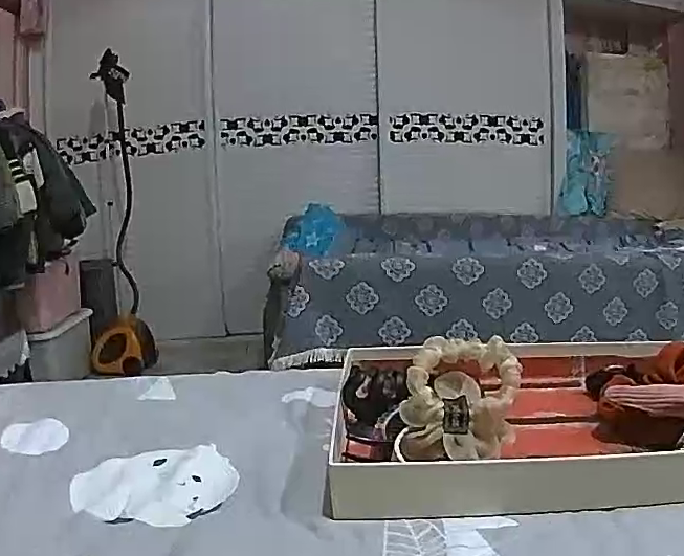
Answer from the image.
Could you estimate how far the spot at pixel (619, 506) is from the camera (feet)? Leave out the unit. 1.1
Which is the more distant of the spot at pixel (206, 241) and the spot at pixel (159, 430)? spot at pixel (206, 241)
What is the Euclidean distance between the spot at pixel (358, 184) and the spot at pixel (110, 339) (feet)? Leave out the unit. 5.3
